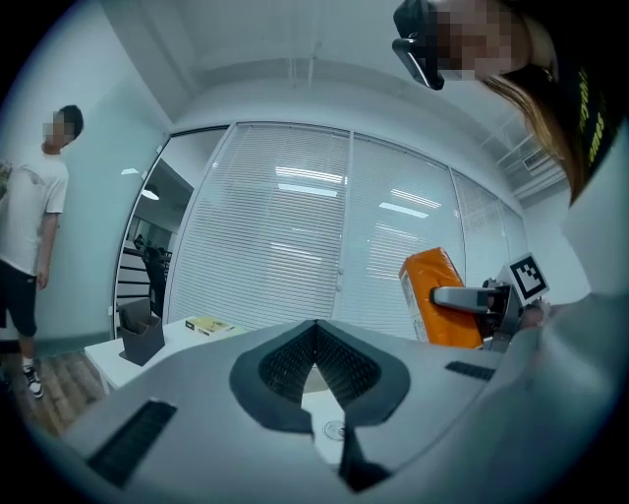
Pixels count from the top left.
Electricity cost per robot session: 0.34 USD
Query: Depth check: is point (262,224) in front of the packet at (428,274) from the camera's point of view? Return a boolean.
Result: False
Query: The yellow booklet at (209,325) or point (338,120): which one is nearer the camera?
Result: The yellow booklet at (209,325).
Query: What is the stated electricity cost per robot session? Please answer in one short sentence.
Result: The stated electricity cost per robot session is 0.34 USD.
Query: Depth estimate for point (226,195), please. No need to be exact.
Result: 36 inches.
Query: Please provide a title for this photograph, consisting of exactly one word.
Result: Workplace
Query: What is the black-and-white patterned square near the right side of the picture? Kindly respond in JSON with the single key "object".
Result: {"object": "fiducial marker"}
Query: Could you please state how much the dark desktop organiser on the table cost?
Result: The price of the organiser cannot be determined from the photograph.
